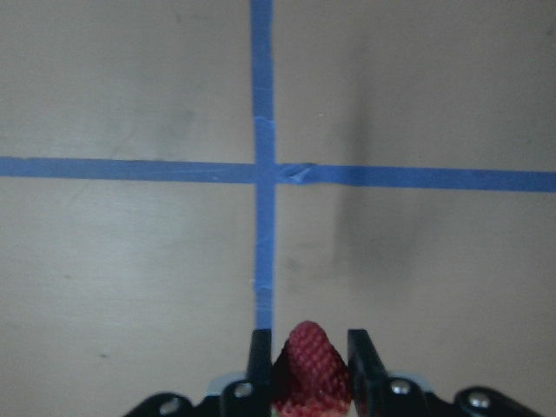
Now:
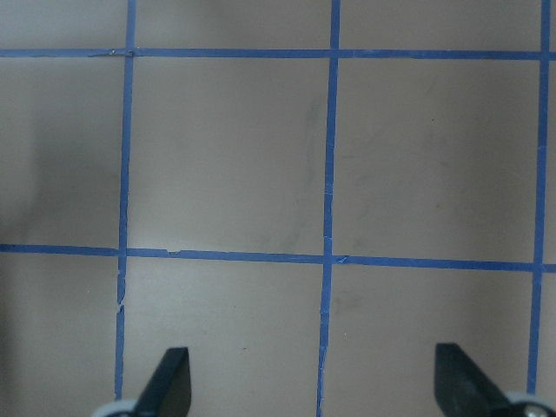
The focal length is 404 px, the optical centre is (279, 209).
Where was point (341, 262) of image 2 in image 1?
[299, 180]
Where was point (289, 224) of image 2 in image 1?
[169, 87]
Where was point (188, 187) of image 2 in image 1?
out of view
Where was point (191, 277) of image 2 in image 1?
out of view
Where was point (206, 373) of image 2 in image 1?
[33, 396]
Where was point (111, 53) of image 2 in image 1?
out of view
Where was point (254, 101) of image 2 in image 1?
out of view
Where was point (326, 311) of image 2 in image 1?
[265, 285]
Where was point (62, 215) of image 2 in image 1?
out of view
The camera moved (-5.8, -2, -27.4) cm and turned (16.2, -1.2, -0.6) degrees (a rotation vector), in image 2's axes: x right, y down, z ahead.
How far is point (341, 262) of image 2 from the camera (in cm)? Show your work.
Match in image 1: (299, 180)
Lens distortion: small
Without the rotation = (299, 180) rotated by (-16.2, 1.2, 0.6) degrees = (308, 296)
Shift in y = 296 − 262 = 34 px
Pixels from centre = 296 − 209 = 87 px
Depth = (focal length × move down − pixels from centre × move ahead) / shift = (404 × (-2) − 87 × (-27.4)) / 34 = (-808 − (-2383.8)) / 34 = 1575.8 / 34 = 46.3 cm
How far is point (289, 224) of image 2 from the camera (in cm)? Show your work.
Match in image 1: (169, 87)
Lens distortion: small
Without the rotation = (169, 87) rotated by (-16.2, 1.2, 0.6) degrees = (183, 204)
Shift in x = 183 − 289 = -106 px
Pixels from centre = 183 − 279 = -96 px
Depth = (focal length × move right − pixels from centre × move ahead) / shift = (404 × (-5.8) − (-96) × (-27.4)) / (-106) = (-2343.2 − 2630.4) / (-106) = -4973.6 / (-106) = 46.9 cm
